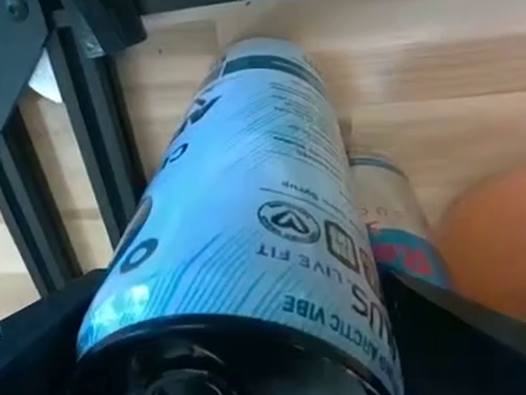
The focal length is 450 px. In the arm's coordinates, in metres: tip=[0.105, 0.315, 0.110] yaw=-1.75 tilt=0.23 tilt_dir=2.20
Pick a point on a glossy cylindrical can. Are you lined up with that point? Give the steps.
Glossy cylindrical can: pixel (239, 363)
Spot straight below the gripper: (249, 288)
Error right in the image ≈ 0.001 m
Error up in the image ≈ 0.016 m, ignoring height (the point only appears below the landing spot because of the viewpoint)
Image right, in the arm's axes = (cos(yaw), sin(yaw)) = (cos(-1.75), sin(-1.75)) = (-0.178, -0.984)
Image up, in the arm's axes = (-sin(yaw), cos(yaw)) = (0.984, -0.178)
Move = error right · image right + error up · image up = 0.001 · (-0.178, -0.984) + 0.016 · (0.984, -0.178) = (0.016, -0.004) m
New position = tip + move = (0.105, 0.315) + (0.016, -0.004) = (0.121, 0.311) m
Length of the move = √(0.016² + (-0.004)²) = 0.016 m
Lined up (within 0.02 m)? 0.016 < 0.02, so yes
